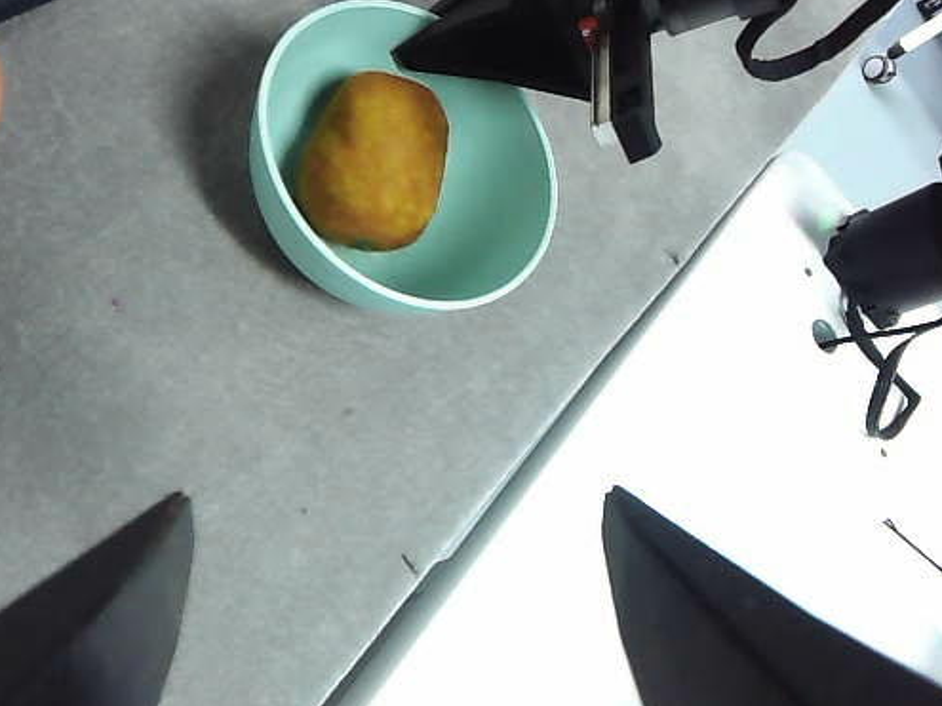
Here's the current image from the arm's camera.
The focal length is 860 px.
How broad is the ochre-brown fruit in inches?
2.1 in.

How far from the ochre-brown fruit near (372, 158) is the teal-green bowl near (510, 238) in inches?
2.5 in.

